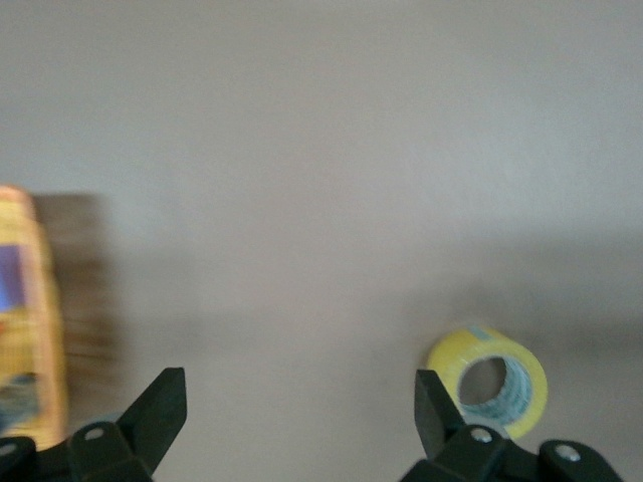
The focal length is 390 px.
[request] What forward distance along the approach axis separates the fingertips from the tape at (489, 382)? Answer in centimetres.
[reply] 26.0
[request] left or right for the tape at (489, 382)
[reply] right
